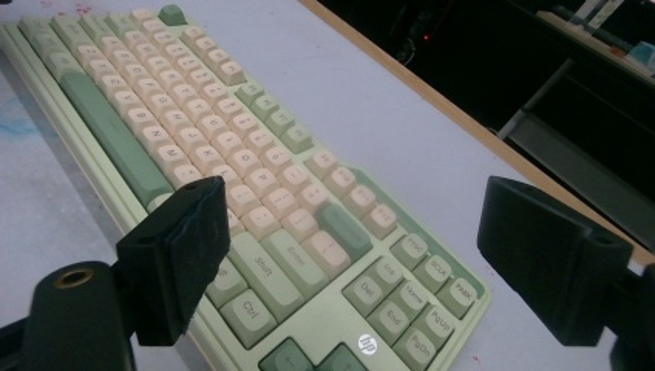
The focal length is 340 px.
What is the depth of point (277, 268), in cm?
17.5
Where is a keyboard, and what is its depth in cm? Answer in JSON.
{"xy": [342, 292], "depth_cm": 18.4}
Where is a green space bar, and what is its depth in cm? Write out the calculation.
Location: (139, 172)
Edge pixels: (100, 146), (125, 128)
Size in the image = √((125 − 100)² + (146 − 128)²) = 31 px
Real size ≈ 1.7 cm
Distance from the camera = focal length × real size / size in the image = 340 × 1.7 / 31 = 18.6 cm
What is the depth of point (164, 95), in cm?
23.4
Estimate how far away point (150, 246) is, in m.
0.064
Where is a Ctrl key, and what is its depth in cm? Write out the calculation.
Location: (246, 314)
Edge pixels: (233, 298), (261, 335)
Size in the image = √((261 − 233)² + (335 − 298)²) = 46 px
Real size ≈ 2.1 cm
Distance from the camera = focal length × real size / size in the image = 340 × 2.1 / 46 = 15.5 cm
